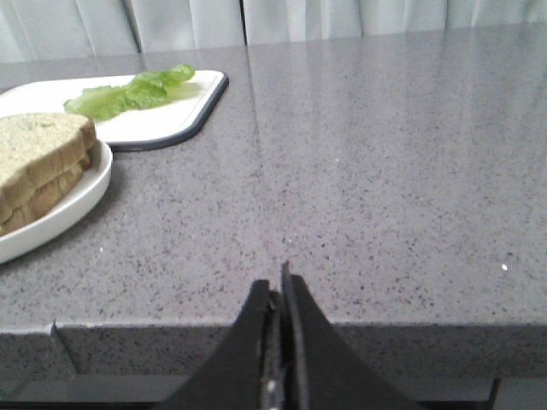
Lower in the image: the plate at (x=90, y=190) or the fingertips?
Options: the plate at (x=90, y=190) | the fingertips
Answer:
the fingertips
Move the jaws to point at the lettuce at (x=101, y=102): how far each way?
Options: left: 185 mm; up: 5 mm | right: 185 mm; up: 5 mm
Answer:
left: 185 mm; up: 5 mm
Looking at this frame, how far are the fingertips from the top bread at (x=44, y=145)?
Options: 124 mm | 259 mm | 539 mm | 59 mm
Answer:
259 mm
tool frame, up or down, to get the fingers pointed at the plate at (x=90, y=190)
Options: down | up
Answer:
down
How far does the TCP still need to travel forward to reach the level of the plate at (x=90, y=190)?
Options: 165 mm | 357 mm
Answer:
165 mm
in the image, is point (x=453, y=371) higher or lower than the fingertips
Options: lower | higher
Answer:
lower
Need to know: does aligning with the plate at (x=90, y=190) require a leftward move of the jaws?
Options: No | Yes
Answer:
Yes
